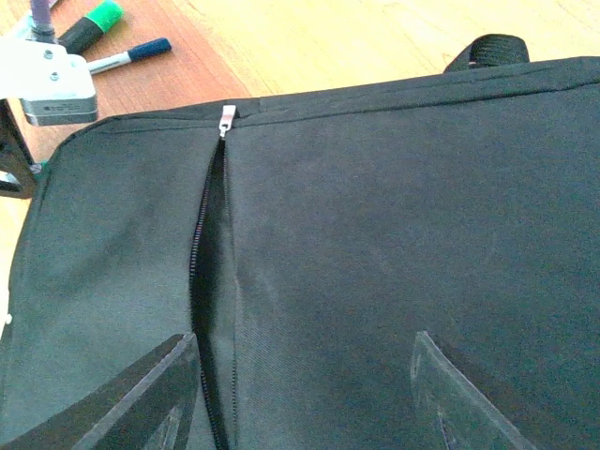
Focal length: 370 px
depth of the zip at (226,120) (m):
0.235
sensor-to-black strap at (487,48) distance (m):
0.309
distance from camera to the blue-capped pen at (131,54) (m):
0.356
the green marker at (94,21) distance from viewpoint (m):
0.364
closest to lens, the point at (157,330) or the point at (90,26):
point at (157,330)
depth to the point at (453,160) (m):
0.207
